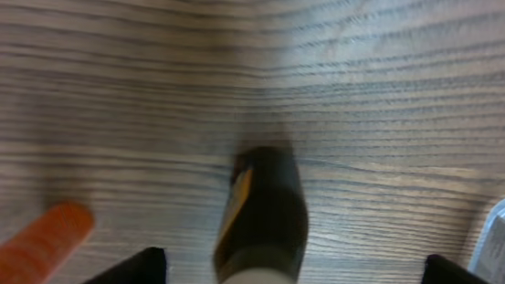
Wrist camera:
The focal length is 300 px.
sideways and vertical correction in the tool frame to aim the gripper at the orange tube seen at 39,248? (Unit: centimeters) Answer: left: 12.5 cm and down: 3.1 cm
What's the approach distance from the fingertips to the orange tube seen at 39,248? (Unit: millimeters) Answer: 40 mm
